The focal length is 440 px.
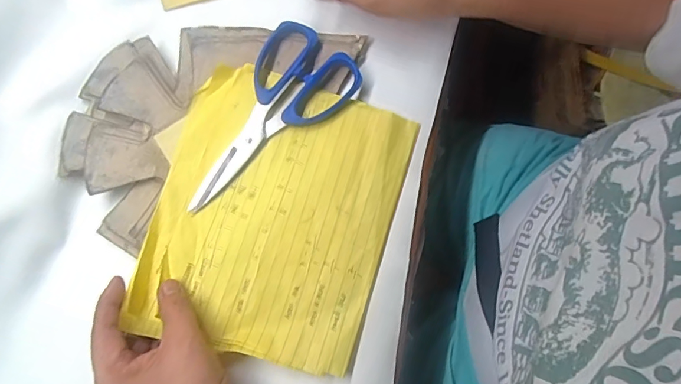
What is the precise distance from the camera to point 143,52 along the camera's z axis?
381mm

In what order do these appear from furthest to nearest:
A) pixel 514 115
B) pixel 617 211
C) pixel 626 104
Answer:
pixel 514 115 > pixel 626 104 > pixel 617 211

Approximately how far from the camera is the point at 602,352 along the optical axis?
0.788ft

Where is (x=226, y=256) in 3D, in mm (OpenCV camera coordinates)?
(-91, 51, 350)

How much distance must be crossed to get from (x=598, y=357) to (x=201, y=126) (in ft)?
1.059

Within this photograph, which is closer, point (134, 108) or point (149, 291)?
point (149, 291)

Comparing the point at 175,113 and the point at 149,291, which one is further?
the point at 175,113

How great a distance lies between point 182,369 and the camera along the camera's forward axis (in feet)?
0.964

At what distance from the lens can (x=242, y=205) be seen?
1.175ft

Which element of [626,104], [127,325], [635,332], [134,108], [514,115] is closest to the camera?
[635,332]

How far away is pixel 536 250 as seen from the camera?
0.347 meters

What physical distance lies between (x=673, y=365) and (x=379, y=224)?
207mm

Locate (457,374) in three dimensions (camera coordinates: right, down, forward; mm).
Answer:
(119, 187, 448)

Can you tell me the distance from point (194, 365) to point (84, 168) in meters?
0.187

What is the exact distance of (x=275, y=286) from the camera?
13.74 inches

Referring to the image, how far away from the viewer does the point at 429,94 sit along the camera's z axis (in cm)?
38.8

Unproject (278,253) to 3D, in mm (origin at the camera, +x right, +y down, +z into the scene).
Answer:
(-50, 49, 352)

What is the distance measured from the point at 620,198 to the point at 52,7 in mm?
452

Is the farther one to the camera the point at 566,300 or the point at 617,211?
the point at 566,300

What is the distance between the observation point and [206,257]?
35.0 cm

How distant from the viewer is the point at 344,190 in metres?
0.363

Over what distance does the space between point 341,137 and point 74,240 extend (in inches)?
9.61

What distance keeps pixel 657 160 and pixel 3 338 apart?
1.535 feet
